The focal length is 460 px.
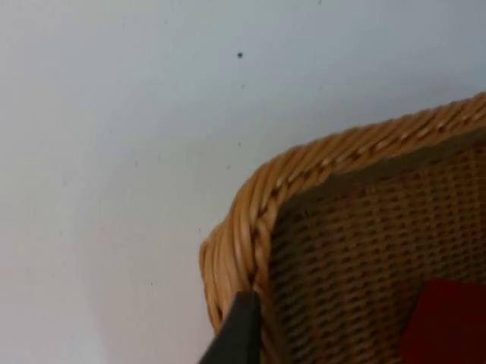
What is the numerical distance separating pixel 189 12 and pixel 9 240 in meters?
0.12

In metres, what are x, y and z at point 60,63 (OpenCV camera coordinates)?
(-0.073, -0.050, 0.185)

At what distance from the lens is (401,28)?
273 mm

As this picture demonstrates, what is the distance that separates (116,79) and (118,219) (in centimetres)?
5.9

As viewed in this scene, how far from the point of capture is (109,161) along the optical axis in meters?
0.19

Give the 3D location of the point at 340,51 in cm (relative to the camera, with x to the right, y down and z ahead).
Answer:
(5.0, -7.4, 24.9)

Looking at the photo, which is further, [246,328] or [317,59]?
[317,59]

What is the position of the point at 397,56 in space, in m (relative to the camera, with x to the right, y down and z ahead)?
(0.086, -0.076, 0.267)

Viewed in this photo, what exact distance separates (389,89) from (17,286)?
0.21m

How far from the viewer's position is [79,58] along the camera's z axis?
0.19 meters

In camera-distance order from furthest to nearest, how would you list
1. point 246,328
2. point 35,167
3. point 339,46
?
point 339,46, point 35,167, point 246,328

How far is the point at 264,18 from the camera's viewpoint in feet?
0.75

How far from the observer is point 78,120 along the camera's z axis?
18.8 cm

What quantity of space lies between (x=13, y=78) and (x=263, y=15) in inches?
4.60

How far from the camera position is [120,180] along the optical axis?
193 mm

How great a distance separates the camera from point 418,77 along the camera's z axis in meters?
0.27

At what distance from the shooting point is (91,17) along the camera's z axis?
0.629ft

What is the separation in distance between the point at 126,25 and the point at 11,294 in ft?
0.39

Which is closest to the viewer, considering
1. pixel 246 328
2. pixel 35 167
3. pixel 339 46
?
pixel 246 328

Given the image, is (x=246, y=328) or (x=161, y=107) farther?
(x=161, y=107)

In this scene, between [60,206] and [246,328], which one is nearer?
[246,328]

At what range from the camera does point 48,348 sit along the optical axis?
0.18 meters

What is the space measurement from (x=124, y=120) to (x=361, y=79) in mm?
130
